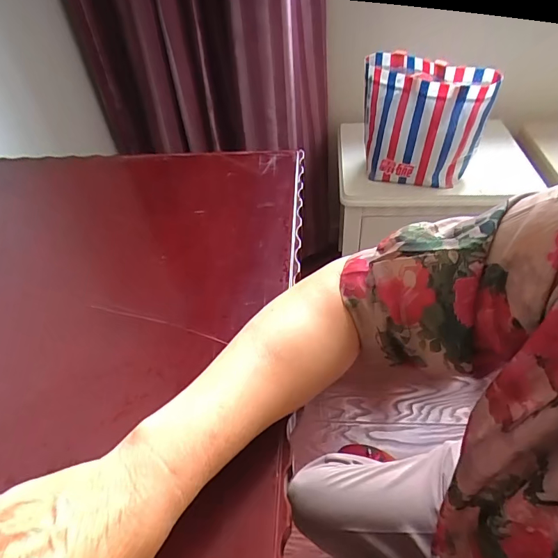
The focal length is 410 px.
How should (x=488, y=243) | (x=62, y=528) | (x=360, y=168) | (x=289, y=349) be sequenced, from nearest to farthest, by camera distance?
(x=62, y=528)
(x=488, y=243)
(x=289, y=349)
(x=360, y=168)

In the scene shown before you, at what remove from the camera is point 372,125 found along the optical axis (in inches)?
36.57

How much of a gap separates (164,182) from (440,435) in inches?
36.63

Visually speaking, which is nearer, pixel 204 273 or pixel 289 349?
pixel 289 349

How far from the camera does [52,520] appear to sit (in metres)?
0.216

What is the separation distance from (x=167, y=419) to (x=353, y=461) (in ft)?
1.710

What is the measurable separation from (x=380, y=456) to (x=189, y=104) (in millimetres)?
1007

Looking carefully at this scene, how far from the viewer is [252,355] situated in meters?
0.298

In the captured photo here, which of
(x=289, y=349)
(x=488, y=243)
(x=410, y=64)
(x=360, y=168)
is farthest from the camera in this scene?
(x=360, y=168)

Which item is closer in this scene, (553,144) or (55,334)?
(55,334)

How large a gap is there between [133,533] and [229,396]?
9.1 cm

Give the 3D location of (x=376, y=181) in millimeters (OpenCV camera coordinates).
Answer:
(241, -243, 1021)

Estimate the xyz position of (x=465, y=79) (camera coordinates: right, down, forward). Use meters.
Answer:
(0.386, -0.413, 0.852)

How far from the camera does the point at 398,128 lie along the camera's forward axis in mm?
883

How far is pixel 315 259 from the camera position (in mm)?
1483

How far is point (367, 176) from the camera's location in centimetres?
103.6

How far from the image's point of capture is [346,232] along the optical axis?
43.37 inches

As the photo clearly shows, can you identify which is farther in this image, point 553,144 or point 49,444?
point 553,144

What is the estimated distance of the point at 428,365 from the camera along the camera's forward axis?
0.305 m

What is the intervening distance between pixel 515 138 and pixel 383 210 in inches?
22.69

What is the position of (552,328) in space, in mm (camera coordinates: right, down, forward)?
(151, 28, 227)

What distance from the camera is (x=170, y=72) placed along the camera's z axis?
3.445ft

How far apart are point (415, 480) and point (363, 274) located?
36.6 cm
